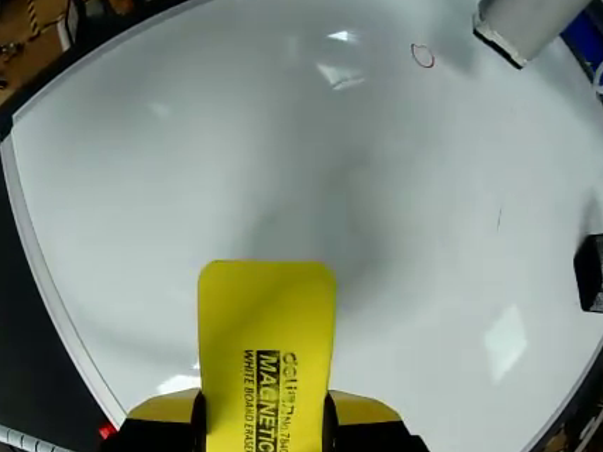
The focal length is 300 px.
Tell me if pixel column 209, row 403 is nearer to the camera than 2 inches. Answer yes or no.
No
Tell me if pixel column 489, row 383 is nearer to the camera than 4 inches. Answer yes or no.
No
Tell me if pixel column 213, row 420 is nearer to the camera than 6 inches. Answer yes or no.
Yes
